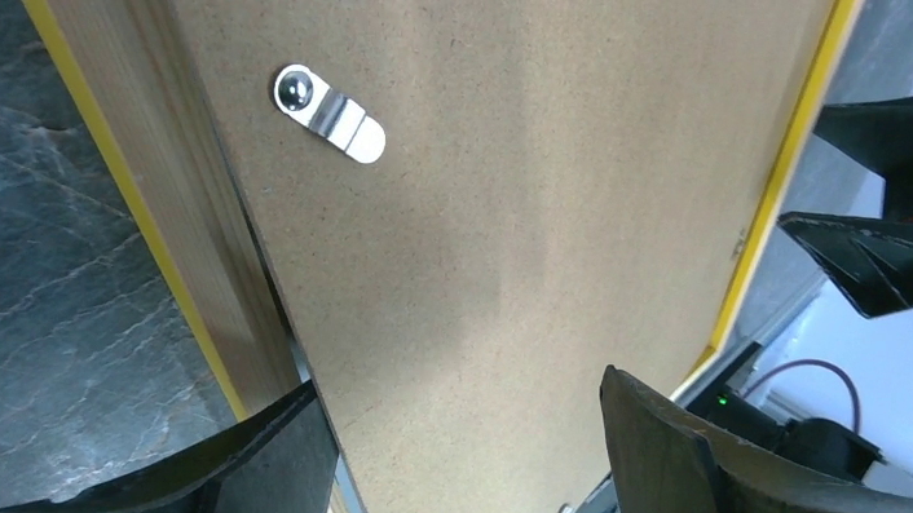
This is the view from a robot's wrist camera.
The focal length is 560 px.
Compute the distance along the gripper's forward axis from the finger tips to the small metal clip at pixel (313, 104).
1. 56 millimetres
2. 28 millimetres
3. 110 millimetres
4. 14 millimetres
4. 14 millimetres
Would you say the small metal clip at pixel (313, 104) is left or right of the gripper?
1. left
2. right
1. left
Tell me whether the jaws would still fall short of the plain brown backing board at pixel (507, 259) once pushed 90 millimetres along their axis.
1. No
2. Yes
1. No
Operator question: is the plain brown backing board at pixel (507, 259) on the right of the gripper?
1. Yes
2. No
1. Yes
